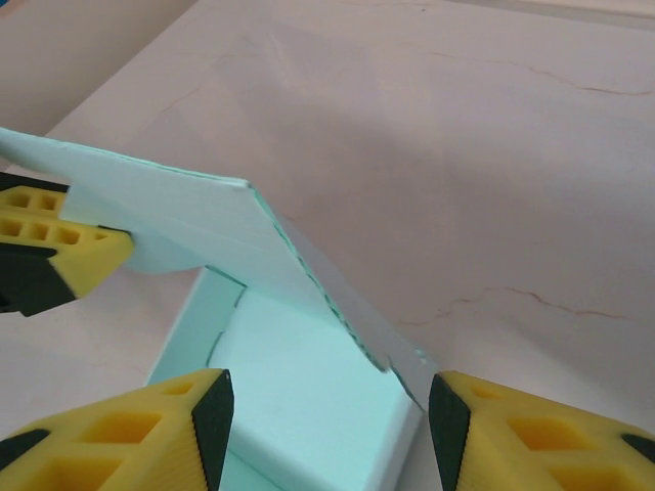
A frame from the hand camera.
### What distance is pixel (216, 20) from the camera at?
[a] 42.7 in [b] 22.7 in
b

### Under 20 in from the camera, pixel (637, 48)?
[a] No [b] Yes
b

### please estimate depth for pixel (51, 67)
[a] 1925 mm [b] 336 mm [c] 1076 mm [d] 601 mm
d

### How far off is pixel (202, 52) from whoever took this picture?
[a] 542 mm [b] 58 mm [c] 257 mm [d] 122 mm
a

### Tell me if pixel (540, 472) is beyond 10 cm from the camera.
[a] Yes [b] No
b

